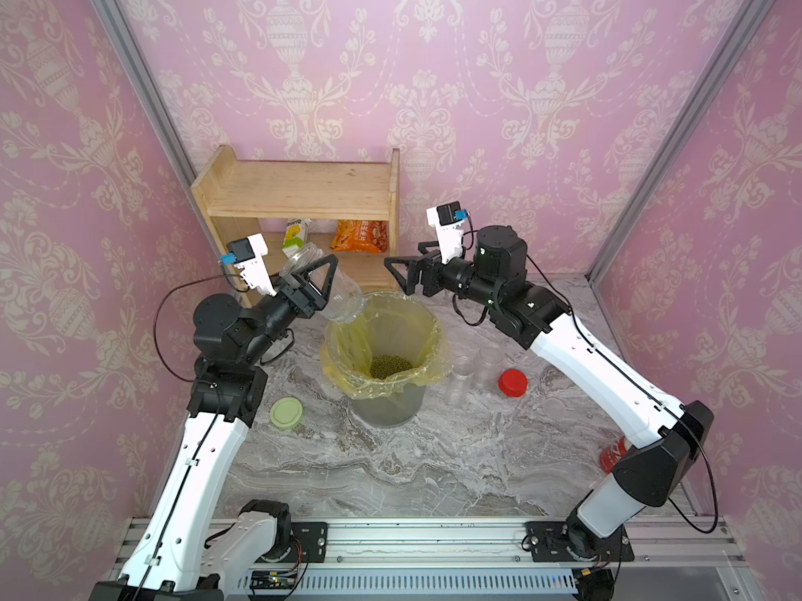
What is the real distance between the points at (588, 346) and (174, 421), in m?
0.957
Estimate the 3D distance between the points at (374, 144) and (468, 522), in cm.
89.3
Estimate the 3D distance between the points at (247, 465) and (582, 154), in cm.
110.7
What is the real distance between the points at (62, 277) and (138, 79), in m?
0.456
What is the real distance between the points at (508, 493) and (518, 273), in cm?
53.8
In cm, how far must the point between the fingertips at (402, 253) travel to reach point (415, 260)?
10.6
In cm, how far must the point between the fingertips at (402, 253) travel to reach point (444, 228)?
11.3
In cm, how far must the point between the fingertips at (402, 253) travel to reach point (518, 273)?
22.8
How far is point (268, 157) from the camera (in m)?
0.943
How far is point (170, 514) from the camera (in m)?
0.404
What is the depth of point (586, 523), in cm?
63.7
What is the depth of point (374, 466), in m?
0.855
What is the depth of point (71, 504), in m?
0.641
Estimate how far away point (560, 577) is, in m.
0.719
